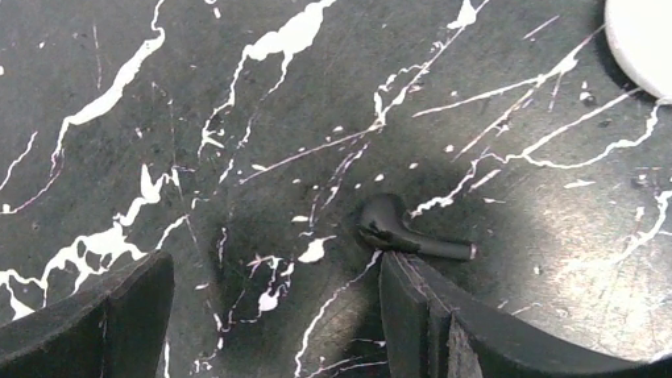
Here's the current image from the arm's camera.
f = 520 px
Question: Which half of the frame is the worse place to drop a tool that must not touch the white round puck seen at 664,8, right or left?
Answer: right

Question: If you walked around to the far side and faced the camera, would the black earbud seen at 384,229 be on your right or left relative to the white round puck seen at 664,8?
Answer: right

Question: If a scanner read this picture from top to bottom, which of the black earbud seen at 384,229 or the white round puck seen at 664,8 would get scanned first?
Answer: the white round puck

